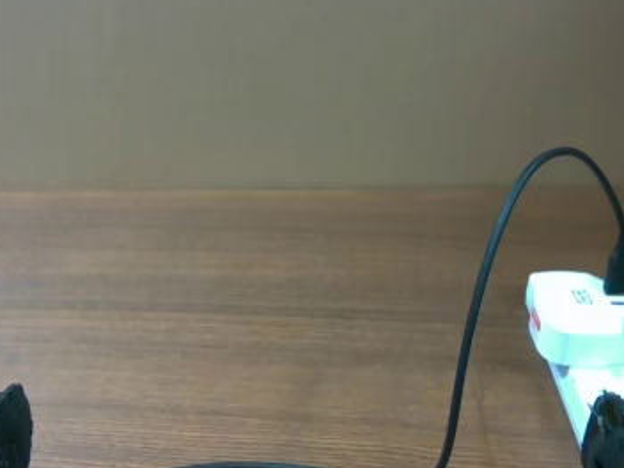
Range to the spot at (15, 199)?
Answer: 646 millimetres
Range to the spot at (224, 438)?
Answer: 329 millimetres
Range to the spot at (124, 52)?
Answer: 582 millimetres
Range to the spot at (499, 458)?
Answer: 311 millimetres
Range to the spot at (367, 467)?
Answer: 308 millimetres
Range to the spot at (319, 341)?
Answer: 402 millimetres
